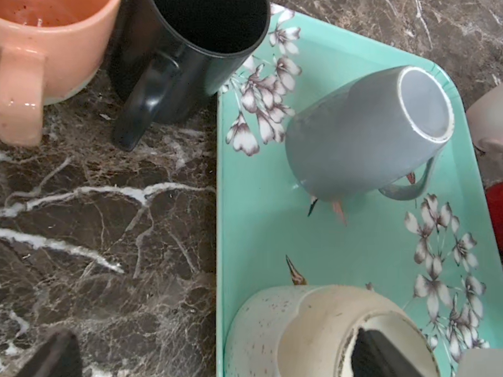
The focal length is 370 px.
A hand reaching in from which edge of the photo is less likely to knock the grey mug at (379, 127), left or right?
(A) left
(B) right
-> (A)
With the gripper at the image centre, which of its sides is more likely to bump the grey mug, right or left?
(A) right
(B) left
-> (A)
